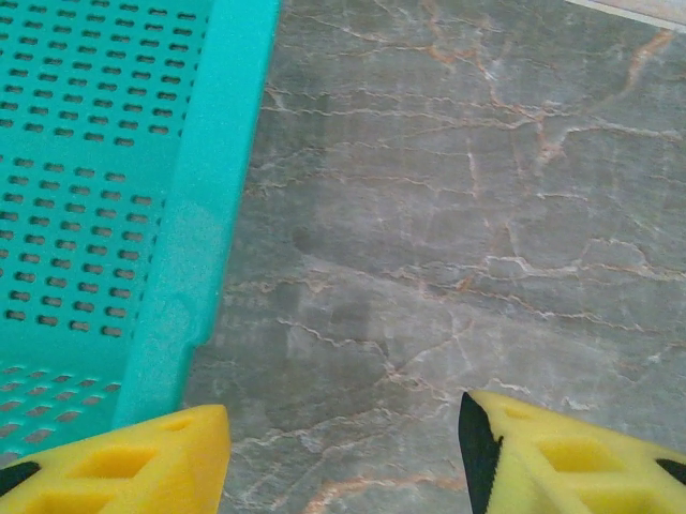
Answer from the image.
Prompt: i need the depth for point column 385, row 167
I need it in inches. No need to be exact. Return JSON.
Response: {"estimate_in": 8}

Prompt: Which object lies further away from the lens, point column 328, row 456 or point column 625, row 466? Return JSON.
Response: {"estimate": "point column 328, row 456"}

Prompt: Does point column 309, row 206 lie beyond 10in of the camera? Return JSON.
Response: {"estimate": false}

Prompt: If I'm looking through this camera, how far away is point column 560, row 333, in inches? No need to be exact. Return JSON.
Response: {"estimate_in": 8}

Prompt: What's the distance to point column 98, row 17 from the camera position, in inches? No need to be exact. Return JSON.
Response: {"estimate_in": 8}

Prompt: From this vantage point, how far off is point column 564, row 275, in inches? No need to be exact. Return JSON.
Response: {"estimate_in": 8}

